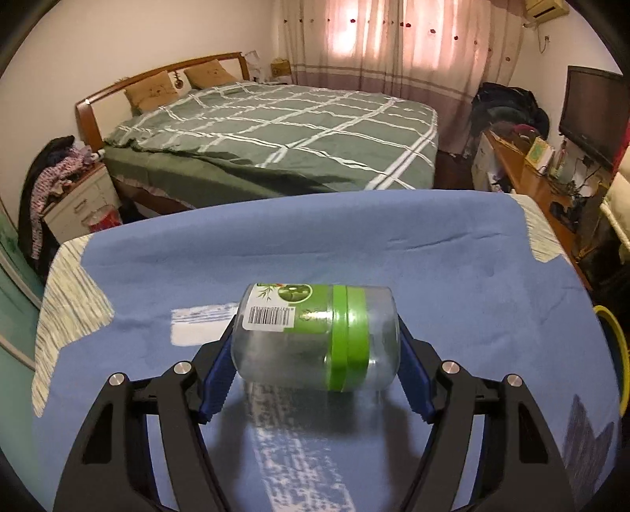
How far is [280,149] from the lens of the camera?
74.5 centimetres

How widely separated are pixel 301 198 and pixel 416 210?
101 mm

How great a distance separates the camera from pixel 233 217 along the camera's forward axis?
18.3 centimetres

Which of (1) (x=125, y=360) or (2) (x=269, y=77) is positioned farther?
(2) (x=269, y=77)

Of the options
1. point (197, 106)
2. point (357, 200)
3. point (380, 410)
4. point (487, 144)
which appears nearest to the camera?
point (380, 410)

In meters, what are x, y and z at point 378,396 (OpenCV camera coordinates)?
(0.038, 0.078, 0.118)

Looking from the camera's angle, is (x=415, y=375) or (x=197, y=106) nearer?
(x=415, y=375)

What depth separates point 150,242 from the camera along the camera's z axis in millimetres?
171

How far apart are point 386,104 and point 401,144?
900 millimetres

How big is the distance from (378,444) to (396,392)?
0.108ft

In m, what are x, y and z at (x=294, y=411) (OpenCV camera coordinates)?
(-0.010, 0.083, 0.113)

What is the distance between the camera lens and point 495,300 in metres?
0.153

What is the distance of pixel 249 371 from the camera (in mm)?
97

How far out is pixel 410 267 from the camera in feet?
0.573

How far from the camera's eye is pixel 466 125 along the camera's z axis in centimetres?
194.0

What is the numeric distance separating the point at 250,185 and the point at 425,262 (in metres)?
0.652

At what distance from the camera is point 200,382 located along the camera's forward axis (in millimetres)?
69

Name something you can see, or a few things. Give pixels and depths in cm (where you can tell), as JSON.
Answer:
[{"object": "green checked bed", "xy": [275, 134], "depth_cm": 88.0}, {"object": "clear plastic jar", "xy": [315, 341]}]
